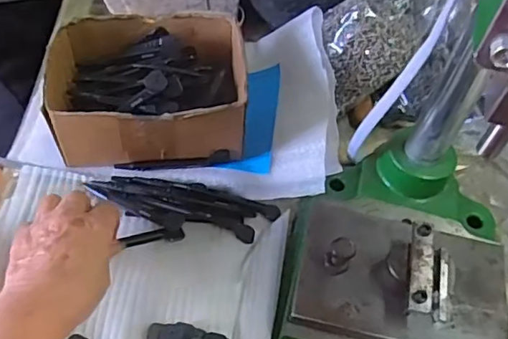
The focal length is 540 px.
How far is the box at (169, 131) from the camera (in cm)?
49.0
